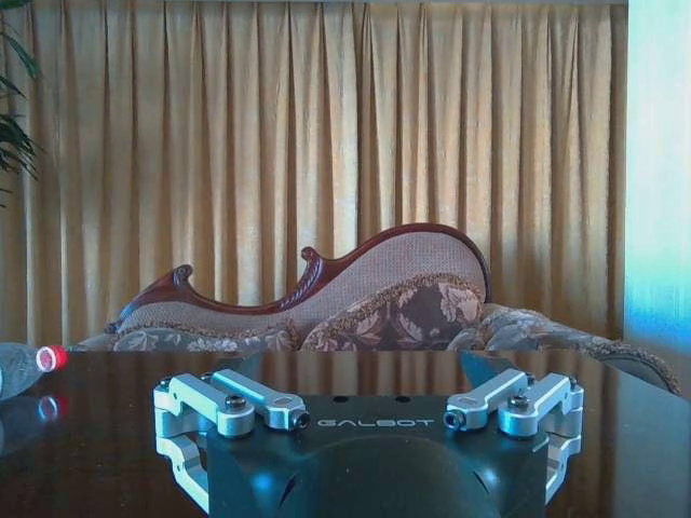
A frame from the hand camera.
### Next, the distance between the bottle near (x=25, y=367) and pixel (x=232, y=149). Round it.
7 feet

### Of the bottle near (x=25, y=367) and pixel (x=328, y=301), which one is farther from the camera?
Pixel (x=328, y=301)

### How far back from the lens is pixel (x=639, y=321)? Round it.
6 feet

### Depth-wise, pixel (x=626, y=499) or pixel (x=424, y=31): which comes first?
Pixel (x=626, y=499)

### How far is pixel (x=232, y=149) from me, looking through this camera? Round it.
8 feet

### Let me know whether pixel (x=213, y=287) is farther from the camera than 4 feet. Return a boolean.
True

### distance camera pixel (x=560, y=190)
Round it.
8 feet

